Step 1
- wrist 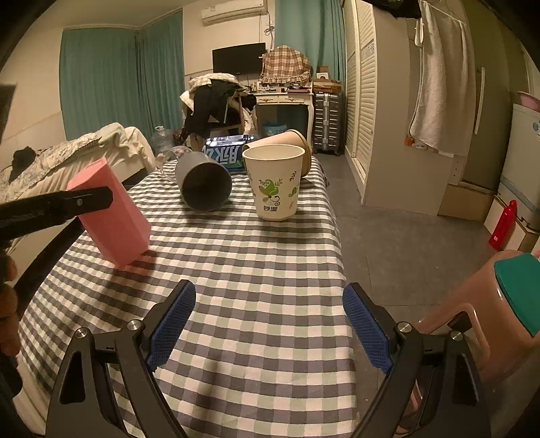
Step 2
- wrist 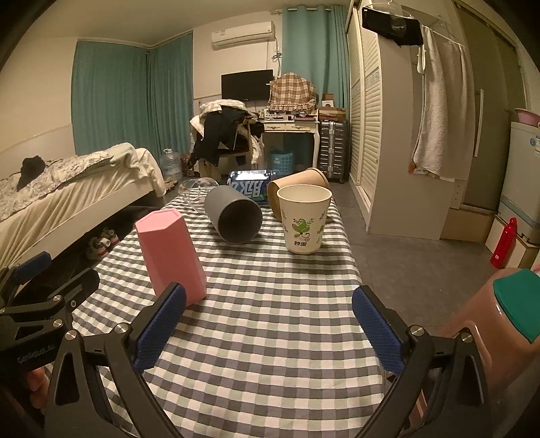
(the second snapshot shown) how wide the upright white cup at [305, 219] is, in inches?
2.3

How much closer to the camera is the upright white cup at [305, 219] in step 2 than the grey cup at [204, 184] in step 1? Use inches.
2.3

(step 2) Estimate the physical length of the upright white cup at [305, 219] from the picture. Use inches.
4.0

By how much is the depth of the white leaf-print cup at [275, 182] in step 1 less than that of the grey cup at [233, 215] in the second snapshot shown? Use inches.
5.2

